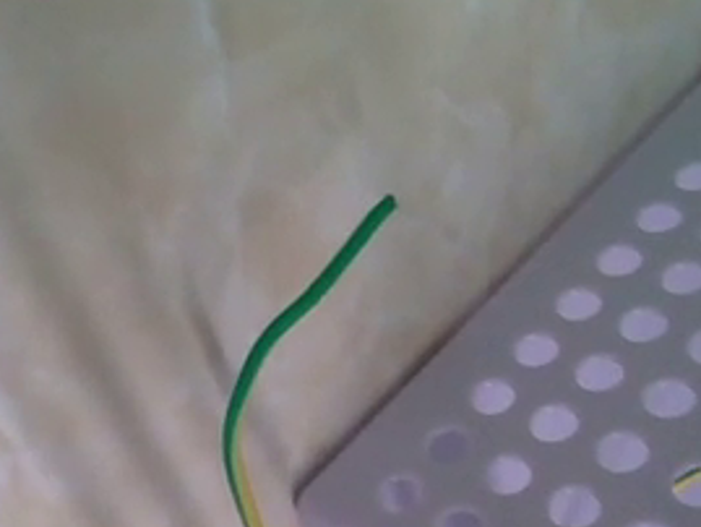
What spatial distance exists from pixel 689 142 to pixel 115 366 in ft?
0.50

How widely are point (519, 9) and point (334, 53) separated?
0.05 meters

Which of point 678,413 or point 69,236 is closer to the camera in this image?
point 69,236

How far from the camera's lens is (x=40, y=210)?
0.495ft

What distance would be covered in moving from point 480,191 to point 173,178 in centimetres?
7.8

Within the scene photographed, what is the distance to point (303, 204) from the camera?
188 millimetres

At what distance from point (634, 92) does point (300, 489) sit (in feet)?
0.38

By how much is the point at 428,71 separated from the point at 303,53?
32mm

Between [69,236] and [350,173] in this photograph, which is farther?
[350,173]

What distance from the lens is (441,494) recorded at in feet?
0.68

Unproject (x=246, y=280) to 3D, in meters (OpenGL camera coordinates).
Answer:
(-0.019, -0.003, -0.184)

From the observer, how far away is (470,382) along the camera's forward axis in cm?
22.4

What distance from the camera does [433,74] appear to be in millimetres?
202

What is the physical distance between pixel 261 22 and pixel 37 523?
9.1cm

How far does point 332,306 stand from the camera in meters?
0.20

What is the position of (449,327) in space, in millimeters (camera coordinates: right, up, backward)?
(21, -14, -230)

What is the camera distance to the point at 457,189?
8.53 inches

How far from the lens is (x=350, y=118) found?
0.19 m

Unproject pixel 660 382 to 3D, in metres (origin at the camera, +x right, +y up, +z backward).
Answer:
(0.058, -0.023, -0.209)

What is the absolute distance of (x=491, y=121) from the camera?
218 mm
